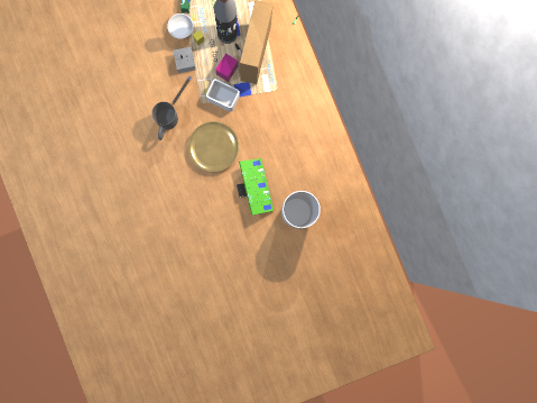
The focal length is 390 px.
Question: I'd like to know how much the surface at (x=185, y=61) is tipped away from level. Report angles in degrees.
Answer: 3 degrees.

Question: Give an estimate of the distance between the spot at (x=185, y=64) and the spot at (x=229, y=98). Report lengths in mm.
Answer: 169 millimeters.

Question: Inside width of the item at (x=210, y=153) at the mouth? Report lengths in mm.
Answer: 154 millimeters.

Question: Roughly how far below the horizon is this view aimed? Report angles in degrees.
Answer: 83 degrees.

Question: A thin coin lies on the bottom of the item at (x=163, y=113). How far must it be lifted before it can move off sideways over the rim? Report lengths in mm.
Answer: 53 millimeters.

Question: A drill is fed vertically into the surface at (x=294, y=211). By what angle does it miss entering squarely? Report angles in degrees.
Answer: 0 degrees.

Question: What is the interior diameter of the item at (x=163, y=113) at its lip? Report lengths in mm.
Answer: 70 millimeters.

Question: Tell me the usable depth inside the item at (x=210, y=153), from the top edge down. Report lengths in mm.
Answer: 11 millimeters.

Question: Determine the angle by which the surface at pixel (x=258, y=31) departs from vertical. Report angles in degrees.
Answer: 89 degrees.

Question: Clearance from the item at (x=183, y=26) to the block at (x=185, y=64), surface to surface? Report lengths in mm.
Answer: 36 millimeters.

